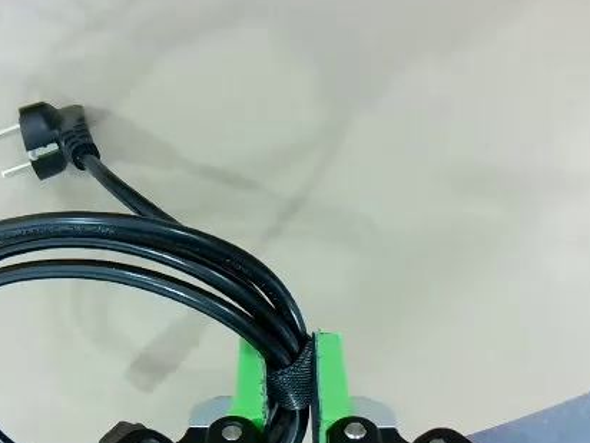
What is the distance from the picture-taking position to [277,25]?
0.232m

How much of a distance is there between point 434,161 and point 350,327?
10.1cm

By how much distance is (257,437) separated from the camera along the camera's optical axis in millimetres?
100

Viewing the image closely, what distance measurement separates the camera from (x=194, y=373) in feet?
0.917

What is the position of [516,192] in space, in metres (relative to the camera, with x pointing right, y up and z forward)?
(0.122, 0.017, 0.267)

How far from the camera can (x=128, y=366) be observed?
274 millimetres

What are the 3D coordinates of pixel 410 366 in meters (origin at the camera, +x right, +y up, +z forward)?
(0.069, -0.085, 0.291)

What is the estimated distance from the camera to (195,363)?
0.278 meters

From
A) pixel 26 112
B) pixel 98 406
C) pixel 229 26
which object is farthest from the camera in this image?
pixel 98 406

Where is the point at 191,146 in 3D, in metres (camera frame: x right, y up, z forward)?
(-0.050, 0.036, 0.245)

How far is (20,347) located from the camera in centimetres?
26.6

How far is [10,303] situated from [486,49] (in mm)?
292

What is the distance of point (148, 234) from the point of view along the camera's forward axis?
5.25 inches

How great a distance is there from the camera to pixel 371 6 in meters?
0.234

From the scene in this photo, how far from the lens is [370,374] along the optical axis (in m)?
0.290

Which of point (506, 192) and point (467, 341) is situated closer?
point (506, 192)

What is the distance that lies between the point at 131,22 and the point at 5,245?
5.32 inches

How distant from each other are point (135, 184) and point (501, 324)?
0.223 m

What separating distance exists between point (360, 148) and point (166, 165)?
0.096 m

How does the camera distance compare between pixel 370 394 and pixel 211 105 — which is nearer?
pixel 211 105

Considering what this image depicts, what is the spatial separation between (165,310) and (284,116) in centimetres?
11.9

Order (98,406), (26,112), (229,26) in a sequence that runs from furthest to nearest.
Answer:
(98,406) > (229,26) > (26,112)

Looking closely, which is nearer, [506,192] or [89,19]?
[89,19]
